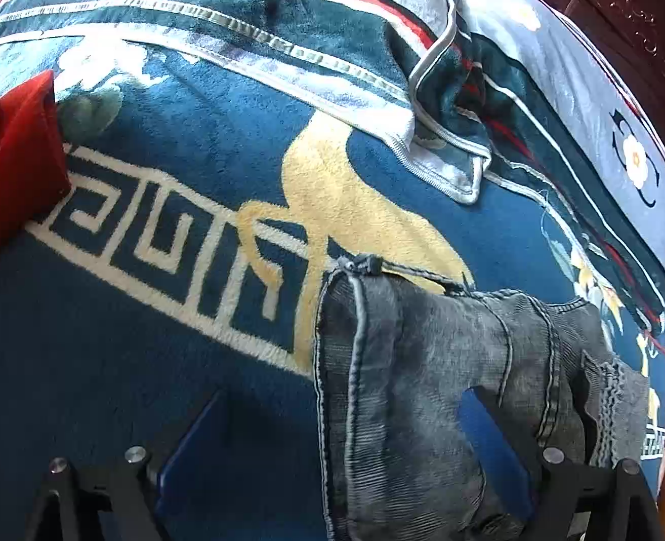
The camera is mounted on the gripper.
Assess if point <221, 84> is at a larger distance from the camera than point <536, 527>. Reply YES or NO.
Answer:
YES
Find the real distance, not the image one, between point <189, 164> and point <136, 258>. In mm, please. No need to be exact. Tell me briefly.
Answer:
Straight-line distance, point <189, 164> to point <136, 258>: 62 millimetres.
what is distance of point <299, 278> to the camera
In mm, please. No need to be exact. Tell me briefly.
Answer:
The camera sees point <299, 278> at a depth of 146 millimetres.
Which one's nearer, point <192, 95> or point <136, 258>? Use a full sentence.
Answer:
In the comparison between point <192, 95> and point <136, 258>, the closer to the camera is point <136, 258>.
